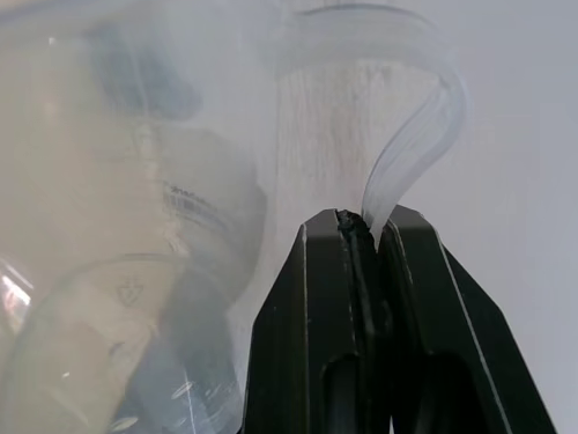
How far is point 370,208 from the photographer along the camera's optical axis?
0.08 metres

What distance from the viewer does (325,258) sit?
6.8cm

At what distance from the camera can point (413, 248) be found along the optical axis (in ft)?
0.23

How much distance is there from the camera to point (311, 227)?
7.5 centimetres

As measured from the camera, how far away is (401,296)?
63 mm

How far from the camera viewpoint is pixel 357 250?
0.236ft

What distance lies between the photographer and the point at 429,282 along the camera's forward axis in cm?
6.4

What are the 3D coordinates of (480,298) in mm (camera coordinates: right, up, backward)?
(28, -12, -64)

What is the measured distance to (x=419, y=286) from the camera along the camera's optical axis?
63mm

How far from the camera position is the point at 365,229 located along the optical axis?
75 millimetres
